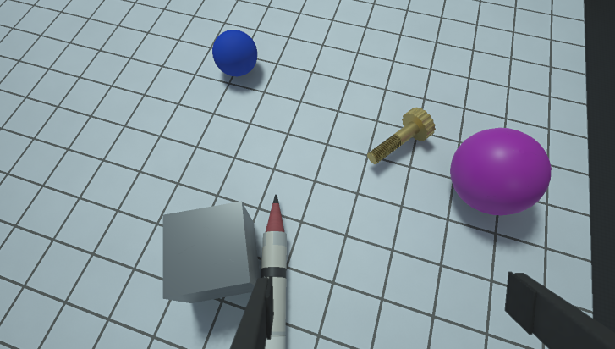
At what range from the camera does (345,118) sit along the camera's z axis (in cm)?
31.7

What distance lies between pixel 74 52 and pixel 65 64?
0.059ft

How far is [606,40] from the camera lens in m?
1.50

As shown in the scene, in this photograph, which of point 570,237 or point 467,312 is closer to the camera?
point 467,312

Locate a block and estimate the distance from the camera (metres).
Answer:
(209, 253), 0.216 metres

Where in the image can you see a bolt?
(414, 126)

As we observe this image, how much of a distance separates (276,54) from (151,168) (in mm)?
168

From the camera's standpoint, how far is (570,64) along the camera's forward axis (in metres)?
0.34

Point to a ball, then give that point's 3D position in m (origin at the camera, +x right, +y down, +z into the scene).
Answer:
(500, 171), at (0.129, -0.002, 0.229)

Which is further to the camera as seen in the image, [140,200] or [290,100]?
[290,100]

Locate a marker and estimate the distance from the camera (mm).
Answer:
(276, 269), 246 mm

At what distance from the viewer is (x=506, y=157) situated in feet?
0.75

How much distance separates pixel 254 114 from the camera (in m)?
0.32

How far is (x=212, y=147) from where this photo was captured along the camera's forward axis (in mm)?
306

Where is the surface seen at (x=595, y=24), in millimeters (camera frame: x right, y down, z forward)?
(1307, -679, 1540)

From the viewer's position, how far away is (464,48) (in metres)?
0.35

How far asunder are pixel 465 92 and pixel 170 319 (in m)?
0.32

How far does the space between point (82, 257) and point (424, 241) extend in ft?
0.89

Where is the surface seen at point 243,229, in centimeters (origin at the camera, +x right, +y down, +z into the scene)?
(-4.2, 3.5, 22.2)

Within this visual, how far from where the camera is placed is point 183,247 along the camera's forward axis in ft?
0.71
